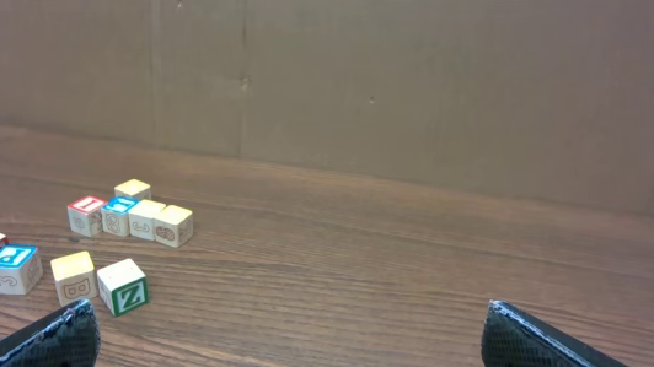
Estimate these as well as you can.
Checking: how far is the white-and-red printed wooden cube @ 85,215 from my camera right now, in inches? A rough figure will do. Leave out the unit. 16
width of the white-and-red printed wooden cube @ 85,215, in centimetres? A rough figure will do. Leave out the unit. 3
